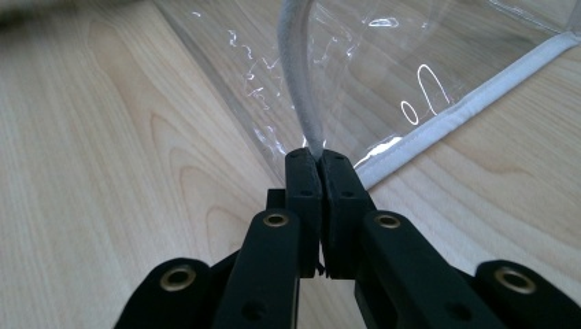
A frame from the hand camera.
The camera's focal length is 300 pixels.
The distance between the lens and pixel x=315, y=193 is 81 millimeters.
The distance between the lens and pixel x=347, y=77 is 180 millimeters.
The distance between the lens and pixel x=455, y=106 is 162 millimeters.
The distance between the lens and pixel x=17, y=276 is 135 millimeters.
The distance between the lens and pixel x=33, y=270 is 136 millimeters.
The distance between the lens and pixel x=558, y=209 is 130 millimeters.
